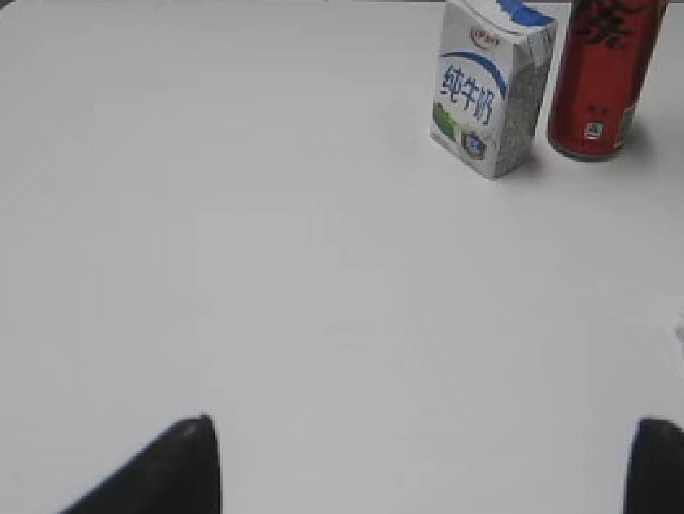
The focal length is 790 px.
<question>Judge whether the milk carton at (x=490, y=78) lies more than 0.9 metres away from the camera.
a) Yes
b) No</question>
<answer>b) No</answer>
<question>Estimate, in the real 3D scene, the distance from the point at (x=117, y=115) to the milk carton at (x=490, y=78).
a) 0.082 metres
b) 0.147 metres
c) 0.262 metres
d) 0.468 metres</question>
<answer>c) 0.262 metres</answer>
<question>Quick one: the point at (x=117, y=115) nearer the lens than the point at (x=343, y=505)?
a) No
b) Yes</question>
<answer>a) No</answer>
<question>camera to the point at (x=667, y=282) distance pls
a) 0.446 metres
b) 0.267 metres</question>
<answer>a) 0.446 metres</answer>
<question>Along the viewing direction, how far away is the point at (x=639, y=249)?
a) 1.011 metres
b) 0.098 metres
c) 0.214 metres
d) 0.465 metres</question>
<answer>d) 0.465 metres</answer>
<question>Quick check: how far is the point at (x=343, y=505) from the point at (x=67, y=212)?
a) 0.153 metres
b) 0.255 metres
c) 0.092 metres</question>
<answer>b) 0.255 metres</answer>
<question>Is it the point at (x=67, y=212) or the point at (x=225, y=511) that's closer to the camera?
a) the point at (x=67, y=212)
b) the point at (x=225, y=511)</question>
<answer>b) the point at (x=225, y=511)</answer>
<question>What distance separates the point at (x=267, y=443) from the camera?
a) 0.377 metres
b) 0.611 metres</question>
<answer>a) 0.377 metres</answer>
